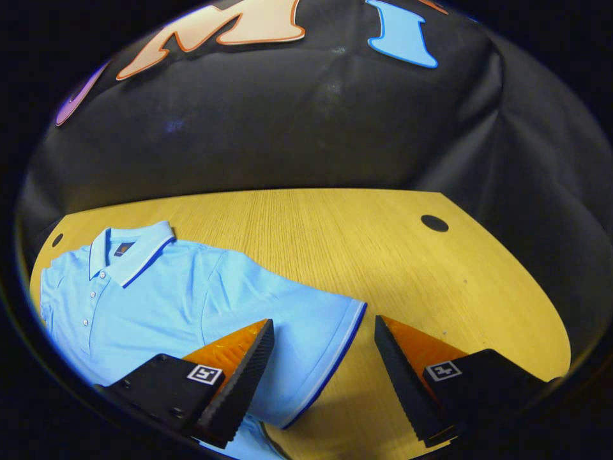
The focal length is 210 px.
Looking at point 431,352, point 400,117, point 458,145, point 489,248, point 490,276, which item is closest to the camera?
point 431,352

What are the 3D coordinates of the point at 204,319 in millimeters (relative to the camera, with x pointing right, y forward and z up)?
(-89, 143, -84)

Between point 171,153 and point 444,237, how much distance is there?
0.468 metres

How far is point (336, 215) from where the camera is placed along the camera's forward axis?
28.8 centimetres

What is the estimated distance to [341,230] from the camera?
0.256m

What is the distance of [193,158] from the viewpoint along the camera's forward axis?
0.959ft

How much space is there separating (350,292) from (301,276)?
5.0 centimetres

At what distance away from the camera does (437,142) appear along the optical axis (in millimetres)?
361

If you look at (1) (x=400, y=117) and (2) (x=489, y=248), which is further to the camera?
(1) (x=400, y=117)

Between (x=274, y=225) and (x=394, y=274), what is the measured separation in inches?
6.30

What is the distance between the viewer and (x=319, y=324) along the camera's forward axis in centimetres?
14.3

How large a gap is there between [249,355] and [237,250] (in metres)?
0.145

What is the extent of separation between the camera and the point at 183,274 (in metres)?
0.179

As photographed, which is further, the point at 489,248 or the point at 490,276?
the point at 489,248

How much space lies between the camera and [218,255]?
204 millimetres

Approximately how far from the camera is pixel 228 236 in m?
0.237

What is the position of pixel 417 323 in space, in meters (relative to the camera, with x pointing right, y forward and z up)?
(0.094, 0.140, -0.092)

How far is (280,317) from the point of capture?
150 mm

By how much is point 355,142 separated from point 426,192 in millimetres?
215

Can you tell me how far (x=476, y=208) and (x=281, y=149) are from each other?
26.16 inches

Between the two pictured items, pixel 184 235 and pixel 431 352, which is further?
pixel 184 235

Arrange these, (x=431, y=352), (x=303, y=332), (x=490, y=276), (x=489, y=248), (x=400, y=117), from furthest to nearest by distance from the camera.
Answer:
(x=400, y=117) > (x=489, y=248) > (x=490, y=276) > (x=303, y=332) > (x=431, y=352)

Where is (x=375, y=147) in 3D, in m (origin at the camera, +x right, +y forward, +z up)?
(0.128, 0.348, 0.181)
